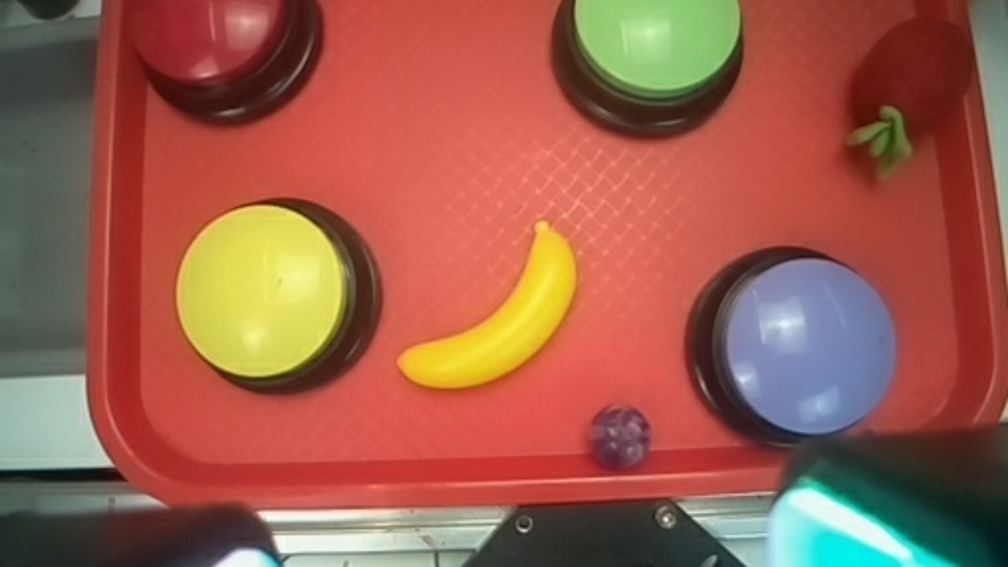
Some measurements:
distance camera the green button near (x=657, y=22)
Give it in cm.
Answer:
About 26.9 cm
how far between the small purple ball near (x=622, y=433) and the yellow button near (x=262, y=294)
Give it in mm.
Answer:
About 157 mm
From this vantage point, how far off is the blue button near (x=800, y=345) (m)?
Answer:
About 0.257 m
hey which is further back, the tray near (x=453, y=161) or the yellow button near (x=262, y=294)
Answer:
The tray
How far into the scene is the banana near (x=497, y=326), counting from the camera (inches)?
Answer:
About 11.0 in
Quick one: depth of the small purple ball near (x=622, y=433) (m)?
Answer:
About 0.275 m
